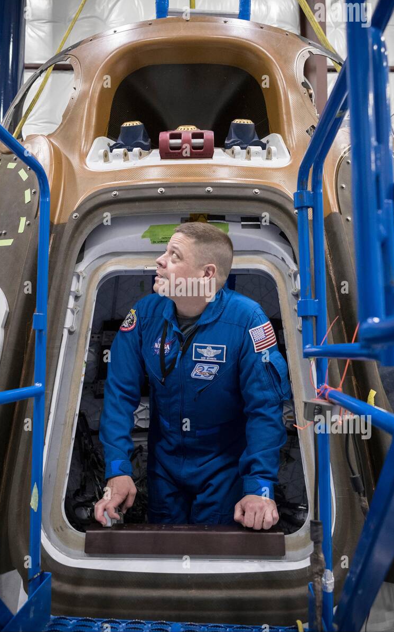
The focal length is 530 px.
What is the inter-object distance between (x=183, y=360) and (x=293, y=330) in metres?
0.50

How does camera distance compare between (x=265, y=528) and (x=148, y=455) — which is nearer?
(x=265, y=528)

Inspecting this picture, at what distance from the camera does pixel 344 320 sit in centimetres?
219

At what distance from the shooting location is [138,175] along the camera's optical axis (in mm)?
2356

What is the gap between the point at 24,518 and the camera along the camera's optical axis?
6.37 ft

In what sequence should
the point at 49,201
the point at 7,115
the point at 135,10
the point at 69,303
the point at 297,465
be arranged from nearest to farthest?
the point at 49,201 → the point at 69,303 → the point at 7,115 → the point at 297,465 → the point at 135,10

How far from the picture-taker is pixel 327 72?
22.7 feet

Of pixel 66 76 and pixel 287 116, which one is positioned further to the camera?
pixel 66 76

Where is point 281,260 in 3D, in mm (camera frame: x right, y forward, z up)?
(386, 2407, 253)

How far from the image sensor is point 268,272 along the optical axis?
2435 millimetres

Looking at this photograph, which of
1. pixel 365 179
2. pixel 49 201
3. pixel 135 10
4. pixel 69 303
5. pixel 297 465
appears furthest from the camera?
pixel 135 10

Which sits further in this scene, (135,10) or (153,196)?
(135,10)

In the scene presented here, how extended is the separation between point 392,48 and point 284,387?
6.42m

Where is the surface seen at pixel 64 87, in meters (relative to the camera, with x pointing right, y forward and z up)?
(-1.74, 6.87, 3.00)

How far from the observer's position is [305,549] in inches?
76.8

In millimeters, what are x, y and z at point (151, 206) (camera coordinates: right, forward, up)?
(-201, 2312, 481)

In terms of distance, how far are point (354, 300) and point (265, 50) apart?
1496 millimetres

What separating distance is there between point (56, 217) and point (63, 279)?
0.30m

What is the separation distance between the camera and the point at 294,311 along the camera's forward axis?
2270mm

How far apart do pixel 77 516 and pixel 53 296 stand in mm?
1200

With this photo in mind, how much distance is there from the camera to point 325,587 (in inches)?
61.6

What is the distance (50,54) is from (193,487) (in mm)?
6495

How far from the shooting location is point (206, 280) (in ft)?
7.68
